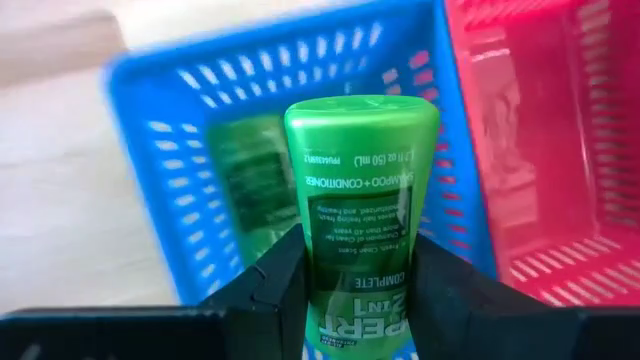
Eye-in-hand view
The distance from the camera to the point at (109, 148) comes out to 18.3 cm.
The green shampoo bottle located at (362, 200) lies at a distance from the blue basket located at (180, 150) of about 10.1 cm.
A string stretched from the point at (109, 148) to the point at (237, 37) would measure 11.5 cm.
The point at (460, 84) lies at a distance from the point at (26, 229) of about 23.2 cm.
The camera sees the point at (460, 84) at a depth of 12.7 cm.
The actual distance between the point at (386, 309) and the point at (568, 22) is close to 22.5 cm.
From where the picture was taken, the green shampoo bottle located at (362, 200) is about 7.4 cm away.
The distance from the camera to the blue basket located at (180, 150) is 14.2 cm.
